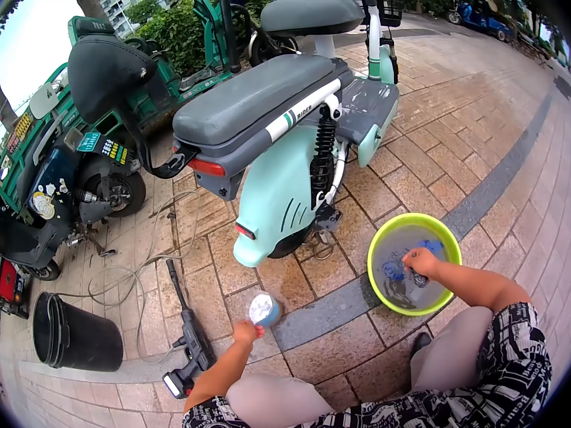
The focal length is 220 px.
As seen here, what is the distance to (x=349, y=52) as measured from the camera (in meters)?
1.721

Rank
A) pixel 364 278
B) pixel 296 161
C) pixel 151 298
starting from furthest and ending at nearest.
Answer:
pixel 151 298, pixel 364 278, pixel 296 161

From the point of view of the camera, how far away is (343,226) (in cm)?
81.4

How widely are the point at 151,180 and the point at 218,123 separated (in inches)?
52.91

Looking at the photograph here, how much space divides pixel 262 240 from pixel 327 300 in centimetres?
35.8

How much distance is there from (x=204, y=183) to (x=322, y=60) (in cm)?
34.0

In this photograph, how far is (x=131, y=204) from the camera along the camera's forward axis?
108.7 centimetres

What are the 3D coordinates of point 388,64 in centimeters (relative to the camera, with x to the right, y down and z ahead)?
(52.4, -73.2, 81.8)

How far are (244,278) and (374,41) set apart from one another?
3.718 ft

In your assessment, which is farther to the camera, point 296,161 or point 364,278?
point 364,278

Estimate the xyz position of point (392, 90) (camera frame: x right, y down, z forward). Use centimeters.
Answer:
(49.4, -55.0, 79.0)

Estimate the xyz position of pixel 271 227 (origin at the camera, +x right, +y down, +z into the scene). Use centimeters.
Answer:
(-3.0, 3.1, 49.6)

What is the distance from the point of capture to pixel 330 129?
1.443 ft

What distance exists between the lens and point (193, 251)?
2.997 ft

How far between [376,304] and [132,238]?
1.263 meters

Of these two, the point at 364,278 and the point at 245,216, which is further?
the point at 364,278

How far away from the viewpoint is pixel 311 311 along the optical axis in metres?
0.684

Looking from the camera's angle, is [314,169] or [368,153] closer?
[314,169]

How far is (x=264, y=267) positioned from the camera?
80.6 cm

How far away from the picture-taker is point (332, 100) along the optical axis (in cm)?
40.0

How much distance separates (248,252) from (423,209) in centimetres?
71.3

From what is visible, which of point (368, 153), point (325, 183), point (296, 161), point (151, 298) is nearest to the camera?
point (296, 161)

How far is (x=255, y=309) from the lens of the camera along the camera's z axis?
0.664 meters
